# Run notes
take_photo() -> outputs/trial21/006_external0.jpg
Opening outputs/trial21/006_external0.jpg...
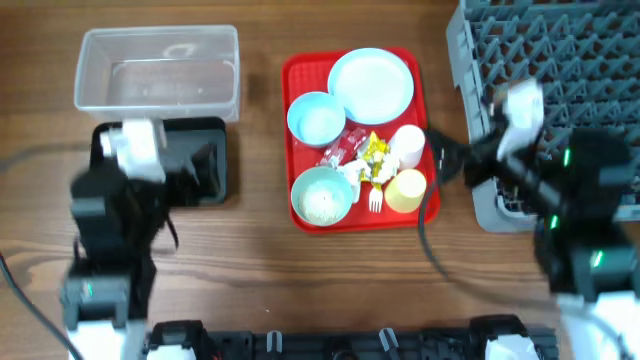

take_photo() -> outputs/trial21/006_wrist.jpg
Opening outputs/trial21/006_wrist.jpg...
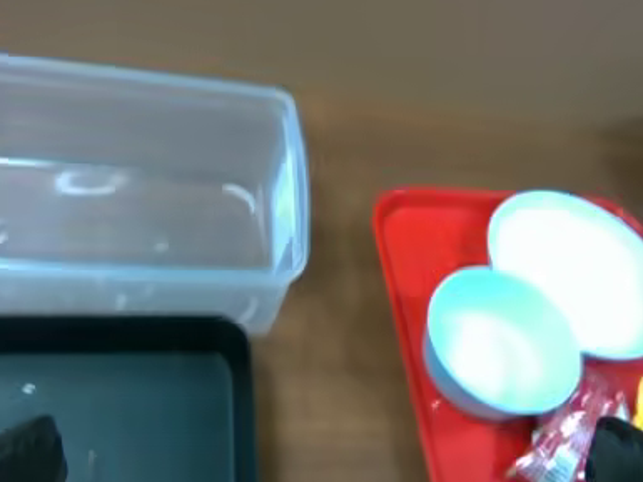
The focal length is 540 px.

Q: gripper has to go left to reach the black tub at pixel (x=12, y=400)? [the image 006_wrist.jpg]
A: yes
